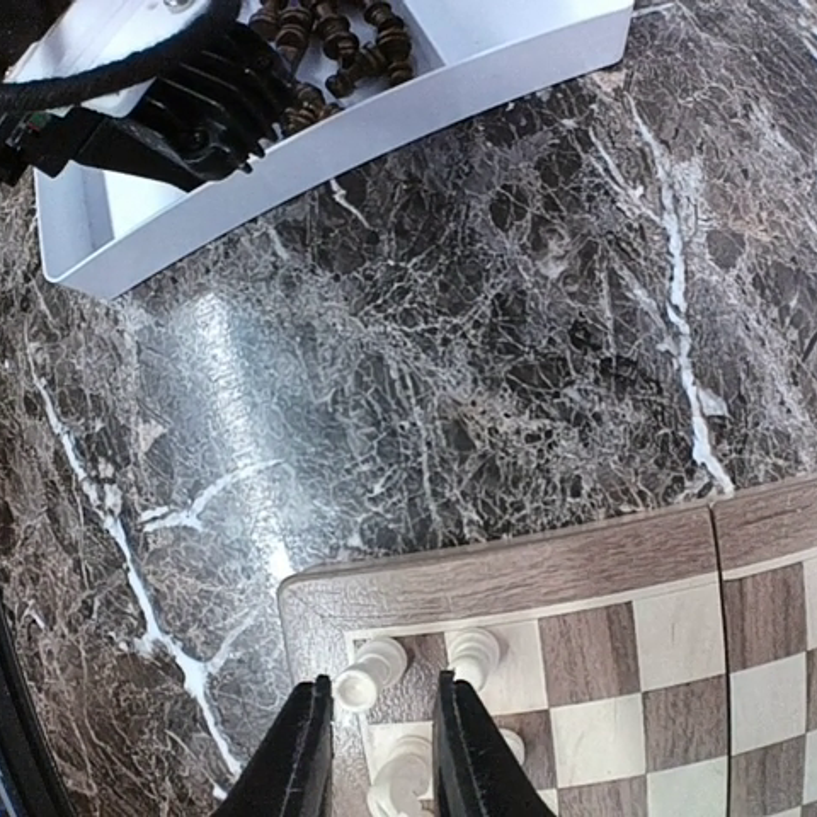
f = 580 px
[INFO] gripper tip distance to the white tray at [87, 234] (metres): 0.248
[INFO] finger-to-pawn at [380, 664] gap (metres): 0.082
